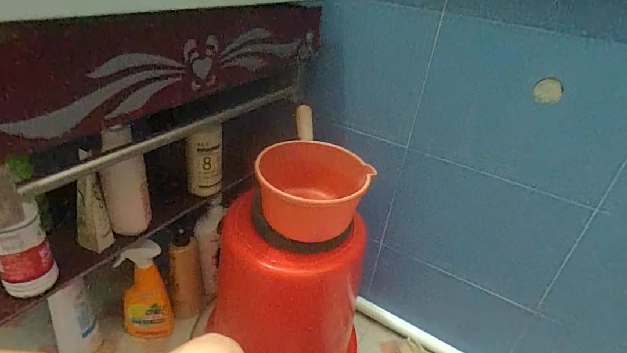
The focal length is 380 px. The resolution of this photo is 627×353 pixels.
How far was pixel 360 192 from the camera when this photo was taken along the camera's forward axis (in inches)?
23.31

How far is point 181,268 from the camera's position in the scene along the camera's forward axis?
0.83m

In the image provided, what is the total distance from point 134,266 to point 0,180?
0.47m

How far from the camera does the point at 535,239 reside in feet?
2.51

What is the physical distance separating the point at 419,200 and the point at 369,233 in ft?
0.48

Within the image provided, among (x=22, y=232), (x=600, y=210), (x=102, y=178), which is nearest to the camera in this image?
(x=22, y=232)

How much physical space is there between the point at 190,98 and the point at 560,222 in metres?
0.71

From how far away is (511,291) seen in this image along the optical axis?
80.2cm

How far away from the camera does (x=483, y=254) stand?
0.83 m

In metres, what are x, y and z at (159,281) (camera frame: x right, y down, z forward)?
(-0.329, 0.225, 0.809)

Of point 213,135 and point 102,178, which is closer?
point 102,178

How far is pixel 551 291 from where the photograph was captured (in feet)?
2.50

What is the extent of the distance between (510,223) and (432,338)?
1.121ft

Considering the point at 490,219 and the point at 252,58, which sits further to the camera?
the point at 490,219

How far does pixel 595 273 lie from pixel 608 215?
12.3 centimetres

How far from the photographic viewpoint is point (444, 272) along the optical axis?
86.7cm

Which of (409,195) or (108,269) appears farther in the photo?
(409,195)

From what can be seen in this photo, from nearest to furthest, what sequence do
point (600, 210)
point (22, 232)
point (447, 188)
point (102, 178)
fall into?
point (22, 232), point (102, 178), point (600, 210), point (447, 188)

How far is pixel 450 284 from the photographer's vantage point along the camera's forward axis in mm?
868

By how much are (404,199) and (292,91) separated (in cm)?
35.6

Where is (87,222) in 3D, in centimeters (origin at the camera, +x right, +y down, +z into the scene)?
(-36.9, 7.5, 61.9)

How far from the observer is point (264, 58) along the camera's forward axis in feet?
2.00

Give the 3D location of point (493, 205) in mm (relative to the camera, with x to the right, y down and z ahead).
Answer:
(380, 62, 800)
